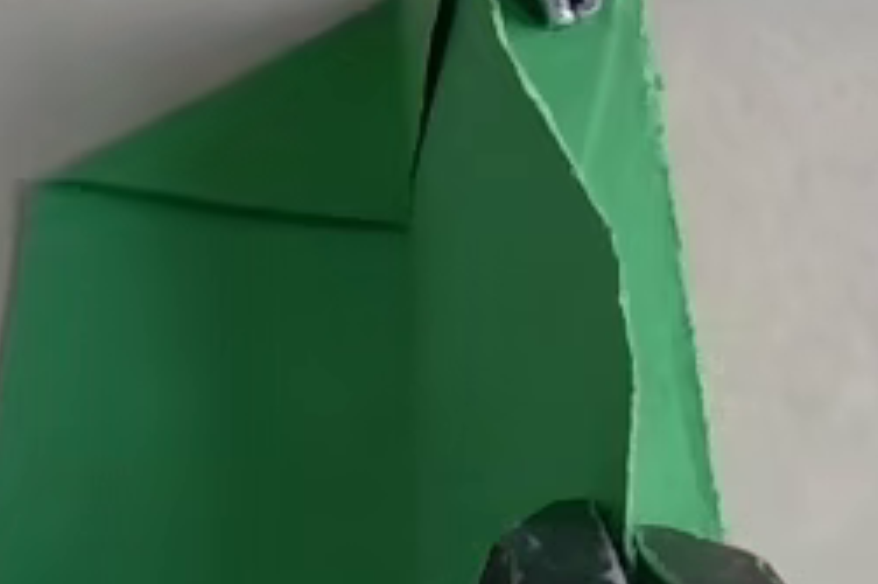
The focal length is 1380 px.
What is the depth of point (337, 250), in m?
0.152
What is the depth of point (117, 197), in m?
0.150
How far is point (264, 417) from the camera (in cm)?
13.9
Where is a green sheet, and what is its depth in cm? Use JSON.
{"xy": [344, 316], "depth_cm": 14.8}
